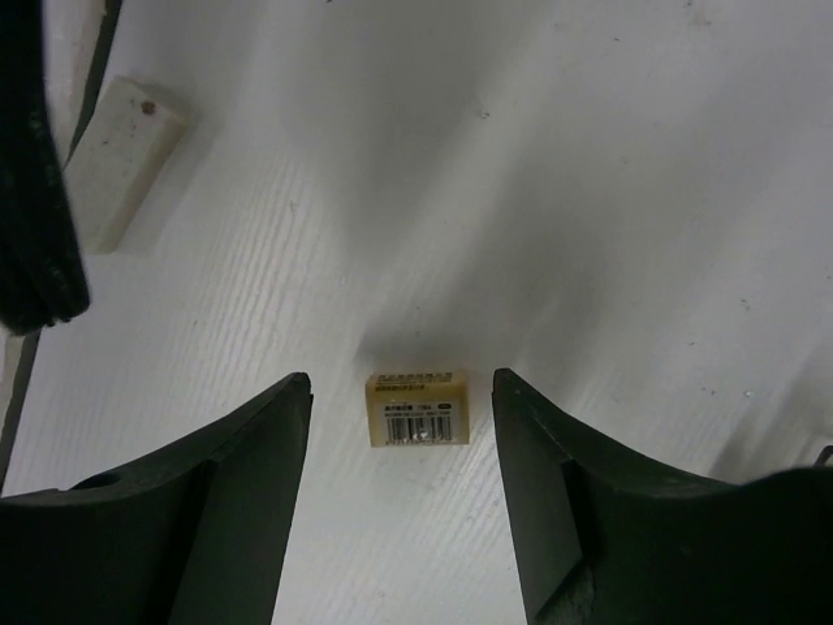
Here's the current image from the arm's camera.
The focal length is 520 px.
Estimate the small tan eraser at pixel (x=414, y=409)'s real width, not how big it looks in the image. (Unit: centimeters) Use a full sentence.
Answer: In reality, the small tan eraser at pixel (x=414, y=409) is 2.2 cm wide.
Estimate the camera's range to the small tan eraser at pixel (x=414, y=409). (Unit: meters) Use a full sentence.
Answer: The small tan eraser at pixel (x=414, y=409) sits 0.162 m from the camera.
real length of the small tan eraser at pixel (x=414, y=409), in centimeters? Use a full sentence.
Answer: The object referred to as the small tan eraser at pixel (x=414, y=409) is roughly 3.2 cm long.
